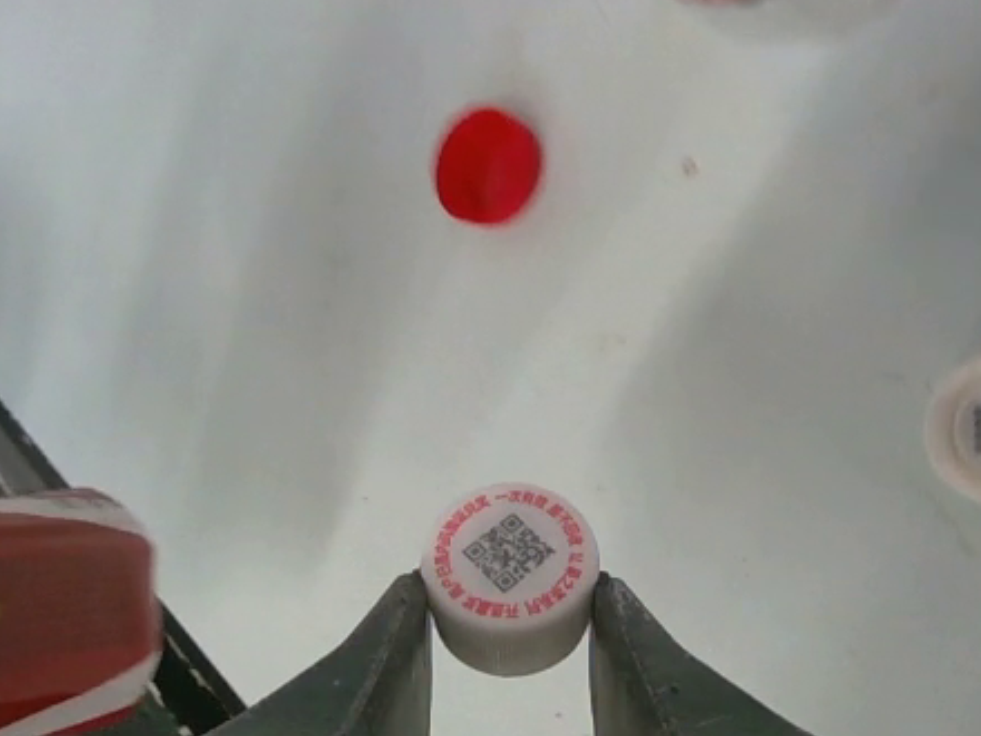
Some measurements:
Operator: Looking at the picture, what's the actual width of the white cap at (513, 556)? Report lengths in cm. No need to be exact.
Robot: about 3 centimeters
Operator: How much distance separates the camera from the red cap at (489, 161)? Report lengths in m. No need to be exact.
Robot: about 0.25 meters
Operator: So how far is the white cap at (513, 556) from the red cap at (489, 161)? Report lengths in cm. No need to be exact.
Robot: about 16 centimeters
